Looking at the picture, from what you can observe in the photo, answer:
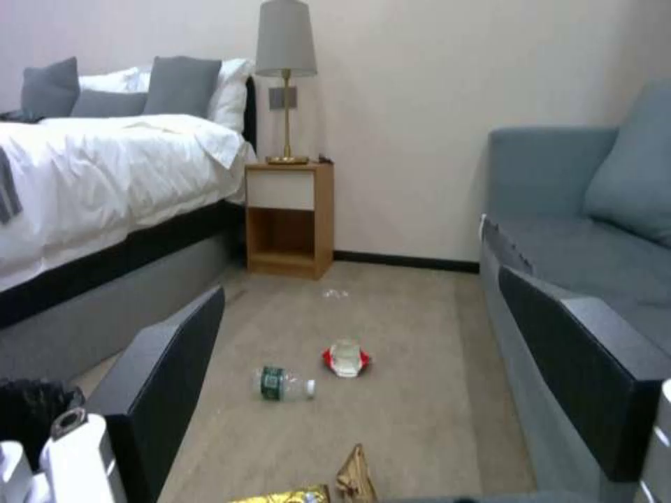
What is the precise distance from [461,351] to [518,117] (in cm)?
102.6

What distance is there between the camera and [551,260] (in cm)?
86.1

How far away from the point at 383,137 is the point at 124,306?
1357 millimetres

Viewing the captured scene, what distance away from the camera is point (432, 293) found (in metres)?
1.634

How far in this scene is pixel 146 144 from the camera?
1226 mm

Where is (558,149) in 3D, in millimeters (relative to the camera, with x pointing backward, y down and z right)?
(-1527, -329, 985)

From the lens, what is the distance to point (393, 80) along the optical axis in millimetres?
1827

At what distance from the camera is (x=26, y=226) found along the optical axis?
812 mm

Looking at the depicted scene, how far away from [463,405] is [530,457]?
20.8 cm

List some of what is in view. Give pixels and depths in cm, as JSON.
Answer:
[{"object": "bottle", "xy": [283, 384], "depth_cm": 94.6}]

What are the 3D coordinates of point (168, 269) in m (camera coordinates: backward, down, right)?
(-1.353, 0.064, -0.663)

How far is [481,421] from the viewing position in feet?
2.908

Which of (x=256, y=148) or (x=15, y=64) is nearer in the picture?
(x=256, y=148)

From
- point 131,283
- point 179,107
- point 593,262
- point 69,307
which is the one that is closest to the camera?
point 593,262

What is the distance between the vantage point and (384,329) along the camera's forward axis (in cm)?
132.5

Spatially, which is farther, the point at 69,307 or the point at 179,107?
the point at 179,107

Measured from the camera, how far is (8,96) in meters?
2.540

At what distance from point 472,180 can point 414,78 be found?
501 millimetres
